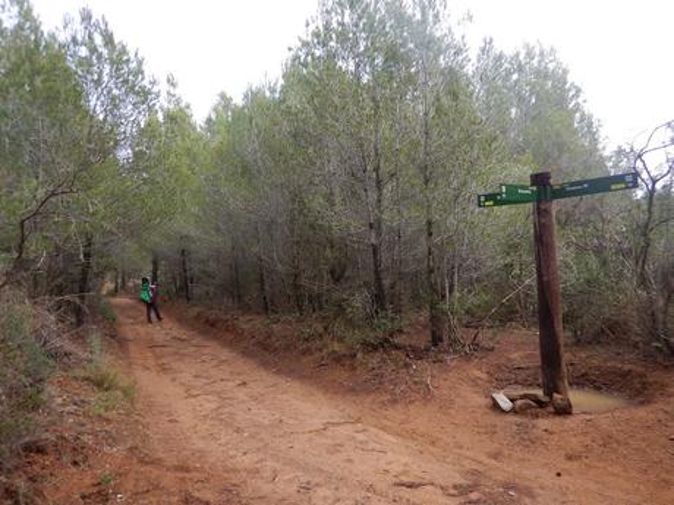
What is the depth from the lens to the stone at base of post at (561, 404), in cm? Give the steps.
Opposite edges: (561, 394), (561, 415)
True size across the line of sight ≈ 28.3 cm
Apparent size = 415 − 394 = 21 px
Focal length ≈ 470 px
Distance = focal length × true size ÷ apparent size = 470 × 28.3 ÷ 21 = 633.4 cm
